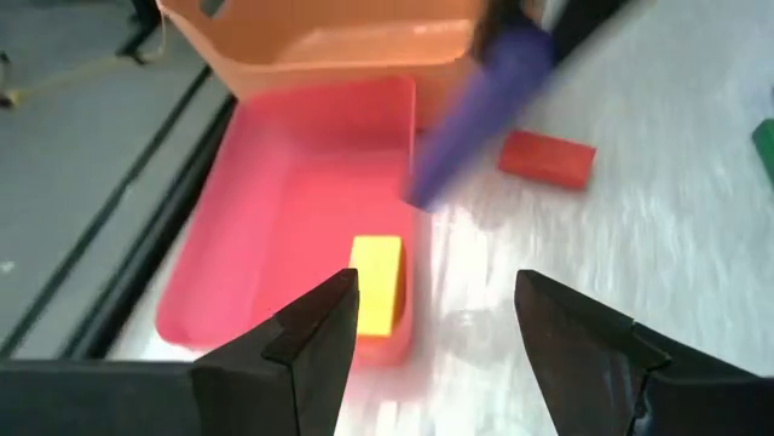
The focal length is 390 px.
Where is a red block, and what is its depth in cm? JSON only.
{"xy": [547, 158], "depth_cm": 26.8}
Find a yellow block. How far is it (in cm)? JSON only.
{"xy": [376, 282], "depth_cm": 19.4}
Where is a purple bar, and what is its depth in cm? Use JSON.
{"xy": [477, 115], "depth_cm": 11.5}
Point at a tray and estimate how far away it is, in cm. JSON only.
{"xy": [290, 218], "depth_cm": 29.3}
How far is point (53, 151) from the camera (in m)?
1.821
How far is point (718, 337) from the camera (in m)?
0.205
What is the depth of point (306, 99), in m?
0.281
